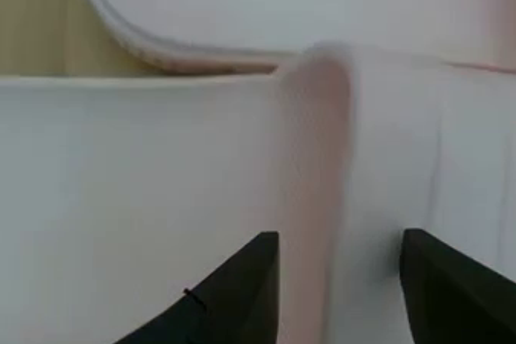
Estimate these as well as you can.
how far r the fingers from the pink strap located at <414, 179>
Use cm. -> Something like 2.3 cm.
